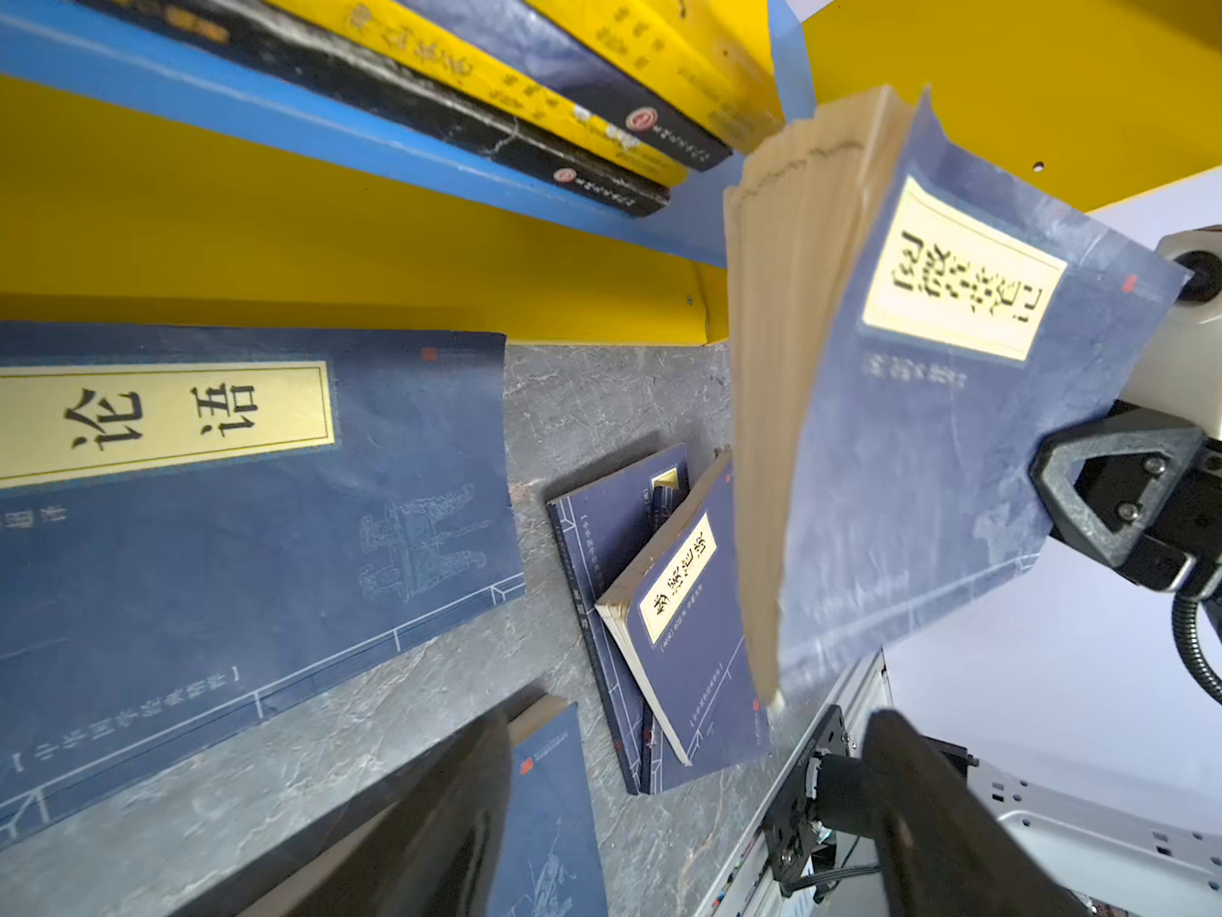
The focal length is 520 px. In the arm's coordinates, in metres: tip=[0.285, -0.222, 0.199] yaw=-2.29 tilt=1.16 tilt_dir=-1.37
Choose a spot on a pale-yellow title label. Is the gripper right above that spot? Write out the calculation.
Pale-yellow title label: pixel (85, 415)
Going straight down, the gripper lands at: (298, 699)
Error right in the image: about -0.076 m
Error up in the image: about 0.077 m
Image right, in the arm's axes = (cos(yaw), sin(yaw)) = (cos(-2.29), sin(-2.29)) = (-0.659, -0.752)
Image up, in the arm's axes = (-sin(yaw), cos(yaw)) = (0.752, -0.659)
Move = error right * image right + error up * image up = -0.076 * (-0.659, -0.752) + 0.077 * (0.752, -0.659) = (0.108, 0.006) m
Target = tip + move = (0.285, -0.222) + (0.108, 0.006) = (0.393, -0.216) m
Distance to move = sqrt(0.108^2 + 0.006^2) = 0.108 m
Lined up (within 0.02 m)? 0.108 >= 0.02, so no
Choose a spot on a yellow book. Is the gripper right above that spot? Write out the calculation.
Yellow book: pixel (666, 40)
Going straight down, the gripper lands at: (298, 699)
Error right in the image: about -0.029 m (measured parallel to the ground, though from here the point appears right of the landing spot)
Error up in the image: about 0.126 m
Image right, in the arm's axes = (cos(yaw), sin(yaw)) = (cos(-2.29), sin(-2.29)) = (-0.659, -0.752)
Image up, in the arm's axes = (-sin(yaw), cos(yaw)) = (0.752, -0.659)
Move = error right * image right + error up * image up = -0.029 * (-0.659, -0.752) + 0.126 * (0.752, -0.659) = (0.114, -0.061) m
Target = tip + move = (0.285, -0.222) + (0.114, -0.061) = (0.399, -0.283) m
Distance to move = sqrt(0.114^2 + (-0.061)^2) = 0.129 m
Lined up (within 0.02 m)? 0.129 >= 0.02, so no
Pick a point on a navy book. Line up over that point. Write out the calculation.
Navy book: pixel (223, 507)
Going straight down, the gripper lands at: (298, 699)
Error right in the image: about -0.039 m
Error up in the image: about 0.059 m
Image right, in the arm's axes = (cos(yaw), sin(yaw)) = (cos(-2.29), sin(-2.29)) = (-0.659, -0.752)
Image up, in the arm's axes = (-sin(yaw), cos(yaw)) = (0.752, -0.659)
Move = error right * image right + error up * image up = -0.039 * (-0.659, -0.752) + 0.059 * (0.752, -0.659) = (0.070, -0.010) m
Target = tip + move = (0.285, -0.222) + (0.070, -0.010) = (0.355, -0.232) m
Distance to move = sqrt(0.070^2 + (-0.010)^2) = 0.071 m
Already lined up (within 0.02 m)? 0.071 >= 0.02, so no
